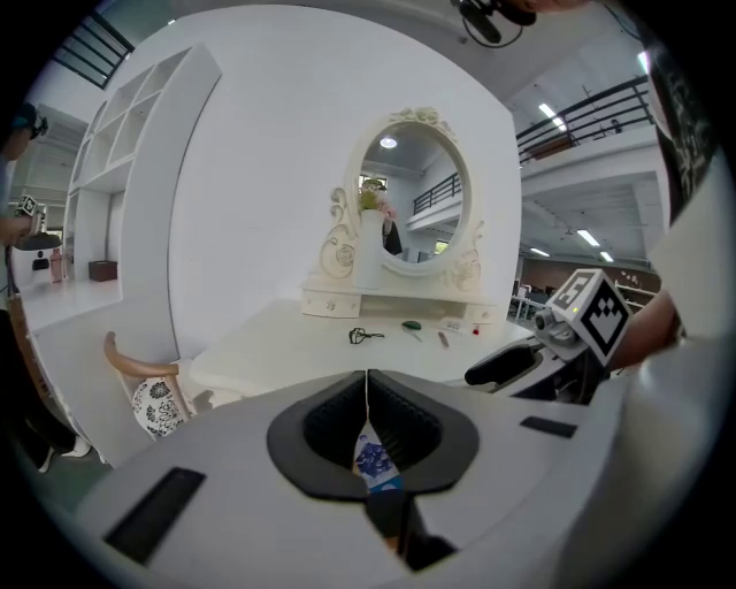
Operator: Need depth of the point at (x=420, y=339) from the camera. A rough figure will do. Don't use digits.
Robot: forty-one centimetres
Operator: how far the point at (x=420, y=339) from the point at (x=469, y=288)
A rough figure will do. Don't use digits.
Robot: forty-three centimetres
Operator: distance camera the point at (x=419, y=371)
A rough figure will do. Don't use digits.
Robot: twenty-nine centimetres
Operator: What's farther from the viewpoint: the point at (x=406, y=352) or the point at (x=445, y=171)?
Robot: the point at (x=445, y=171)
